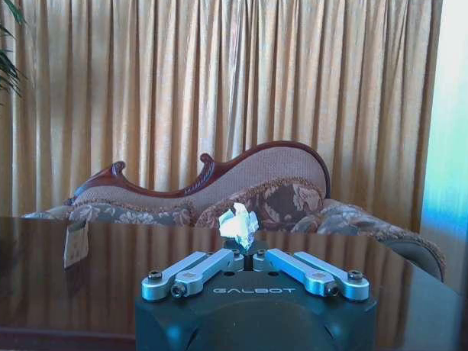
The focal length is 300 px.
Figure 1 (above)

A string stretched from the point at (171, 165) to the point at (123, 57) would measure 0.94 metres.
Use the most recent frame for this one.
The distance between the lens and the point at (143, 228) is 0.71 metres.
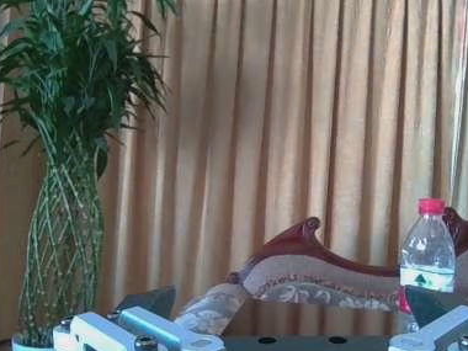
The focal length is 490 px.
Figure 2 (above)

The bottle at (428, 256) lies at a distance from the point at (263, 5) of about 2.26 metres.
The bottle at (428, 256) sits 0.59 metres from the camera.
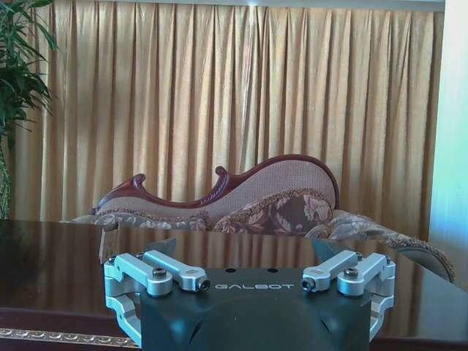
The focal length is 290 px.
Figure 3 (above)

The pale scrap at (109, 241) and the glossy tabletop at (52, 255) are 0.13 metres apart.
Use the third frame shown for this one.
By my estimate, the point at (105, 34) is 2.44 metres from the camera.
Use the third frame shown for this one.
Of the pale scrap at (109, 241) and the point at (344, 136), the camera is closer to the pale scrap at (109, 241).
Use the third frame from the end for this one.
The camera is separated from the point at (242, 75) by 2.37 metres.
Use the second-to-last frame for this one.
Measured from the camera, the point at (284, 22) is 2.59 metres away.
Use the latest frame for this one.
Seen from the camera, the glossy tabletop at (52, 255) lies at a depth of 0.54 metres.
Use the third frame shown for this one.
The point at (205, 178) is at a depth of 2.49 metres.
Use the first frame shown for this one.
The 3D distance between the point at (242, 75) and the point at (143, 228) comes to 1.92 metres.
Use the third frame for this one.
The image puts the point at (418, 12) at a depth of 2.41 metres.
